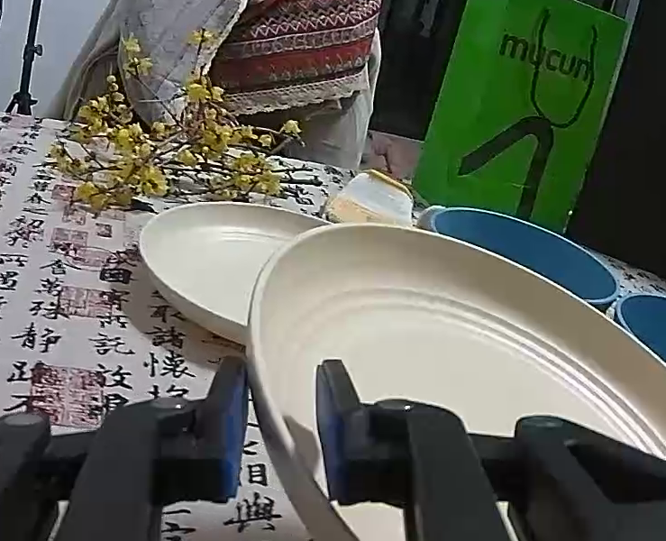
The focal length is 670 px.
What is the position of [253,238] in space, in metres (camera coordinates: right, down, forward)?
(-0.064, -0.026, 0.539)

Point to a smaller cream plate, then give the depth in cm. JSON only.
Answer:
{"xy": [202, 258], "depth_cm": 49.7}

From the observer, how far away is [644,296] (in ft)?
1.531

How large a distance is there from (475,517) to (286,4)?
4.011 ft

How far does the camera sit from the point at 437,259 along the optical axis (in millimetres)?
253

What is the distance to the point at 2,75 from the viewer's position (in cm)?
172.2

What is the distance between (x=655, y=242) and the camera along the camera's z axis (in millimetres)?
766

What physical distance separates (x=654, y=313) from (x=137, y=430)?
1.540 feet

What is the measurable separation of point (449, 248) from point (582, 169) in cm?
59.4

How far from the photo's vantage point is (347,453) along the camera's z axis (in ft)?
0.336

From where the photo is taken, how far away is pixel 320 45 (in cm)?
119.3

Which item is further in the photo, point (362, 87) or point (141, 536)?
point (362, 87)

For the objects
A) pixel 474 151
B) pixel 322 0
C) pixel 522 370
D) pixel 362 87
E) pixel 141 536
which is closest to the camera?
pixel 141 536

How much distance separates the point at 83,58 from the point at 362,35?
56.1 centimetres

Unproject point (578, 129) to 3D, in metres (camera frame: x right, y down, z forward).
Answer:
(0.290, -0.160, 0.744)

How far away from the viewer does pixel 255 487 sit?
12.07 inches

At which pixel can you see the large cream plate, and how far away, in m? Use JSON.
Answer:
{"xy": [436, 339], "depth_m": 0.234}

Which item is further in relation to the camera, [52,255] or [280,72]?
[280,72]

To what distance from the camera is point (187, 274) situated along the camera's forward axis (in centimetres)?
47.3
